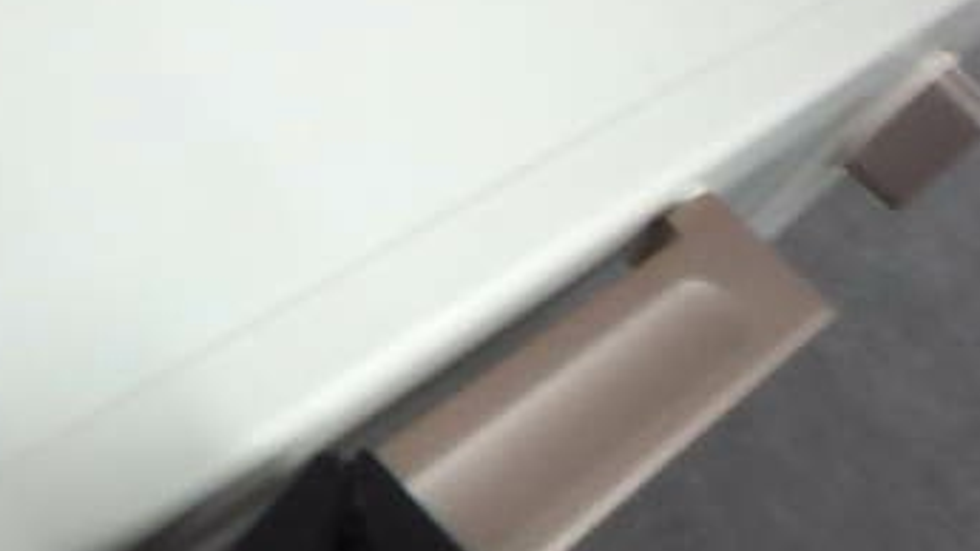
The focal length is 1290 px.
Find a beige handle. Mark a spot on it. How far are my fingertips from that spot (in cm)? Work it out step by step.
Where the fingertips would meet: at (352, 544), depth ~ 12.3 cm
Beige handle: at (617, 382), depth ~ 16.7 cm
Ahead = object depth - fingertip depth = 16.7 - 12.3 = 4.4 cm
Right of the fingertips ~ 3.5 cm
Down from the fingertips ~ -1.1 cm
Distance = sqrt(ahead**2 + right**2 + down**2) = sqrt(4.4**2 + 3.5**2 + (-1.1)**2) = 5.7 cm
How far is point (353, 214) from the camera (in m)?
0.15
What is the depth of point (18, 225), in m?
0.14
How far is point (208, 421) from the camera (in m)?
0.13
